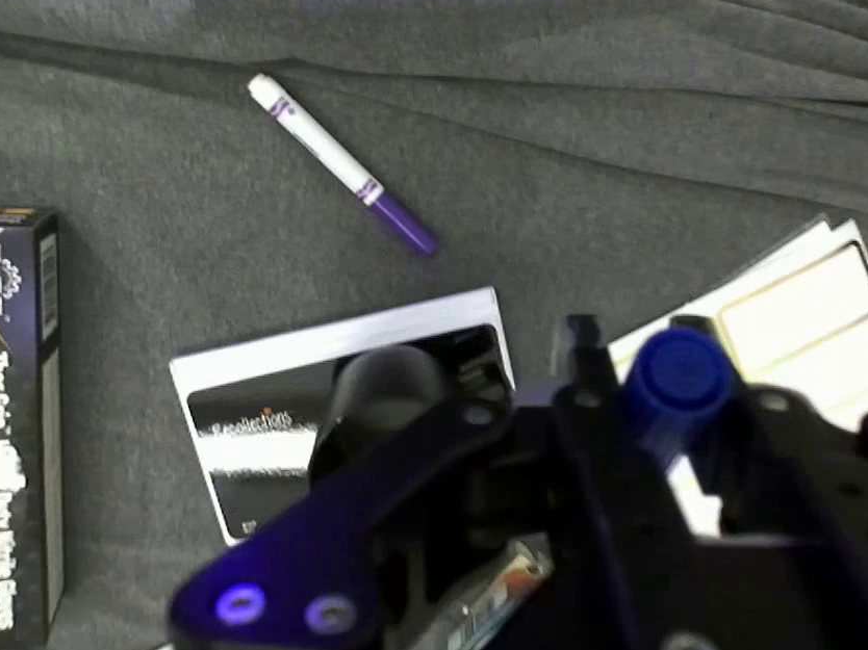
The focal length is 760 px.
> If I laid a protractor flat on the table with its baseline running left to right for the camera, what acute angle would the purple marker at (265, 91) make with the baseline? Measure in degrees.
about 45°
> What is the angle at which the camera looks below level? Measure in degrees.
about 75°
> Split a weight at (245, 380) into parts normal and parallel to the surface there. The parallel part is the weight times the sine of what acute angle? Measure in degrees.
about 9°
